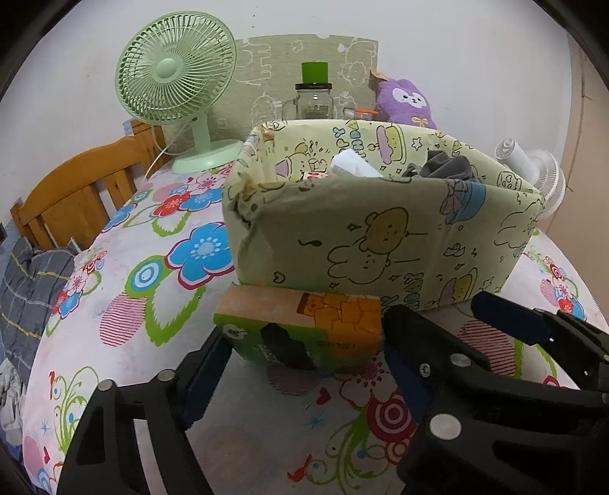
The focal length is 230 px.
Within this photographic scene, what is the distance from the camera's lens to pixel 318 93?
35.3cm

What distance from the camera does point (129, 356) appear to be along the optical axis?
128 mm

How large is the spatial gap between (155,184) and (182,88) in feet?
0.64

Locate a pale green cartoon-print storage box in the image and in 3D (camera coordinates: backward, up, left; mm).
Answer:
(380, 236), at (-91, 12, -30)

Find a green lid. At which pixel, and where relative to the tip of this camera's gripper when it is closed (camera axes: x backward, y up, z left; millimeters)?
[314, 73], offset (-199, 397, -15)

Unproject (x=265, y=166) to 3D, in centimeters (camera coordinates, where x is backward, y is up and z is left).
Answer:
(-16.6, 7.6, 3.1)

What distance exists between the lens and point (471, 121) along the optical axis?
1.643ft

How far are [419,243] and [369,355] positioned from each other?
0.177 feet

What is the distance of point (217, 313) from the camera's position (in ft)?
0.30

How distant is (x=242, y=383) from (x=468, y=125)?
2.804 feet

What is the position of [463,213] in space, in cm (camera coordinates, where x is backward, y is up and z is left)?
(-8.8, 2.4, -7.2)

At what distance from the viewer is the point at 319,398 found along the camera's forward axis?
115 mm

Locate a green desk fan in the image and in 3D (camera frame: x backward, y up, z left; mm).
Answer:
(178,83), at (-237, 280, 197)

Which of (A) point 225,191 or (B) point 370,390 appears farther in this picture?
(B) point 370,390

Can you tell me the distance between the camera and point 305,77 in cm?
33.8

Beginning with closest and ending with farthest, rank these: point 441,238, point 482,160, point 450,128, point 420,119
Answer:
point 441,238
point 482,160
point 420,119
point 450,128

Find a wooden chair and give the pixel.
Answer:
(76, 198)

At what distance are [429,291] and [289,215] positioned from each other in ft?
0.33

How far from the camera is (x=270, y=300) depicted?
96 millimetres

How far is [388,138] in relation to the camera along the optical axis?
197 millimetres
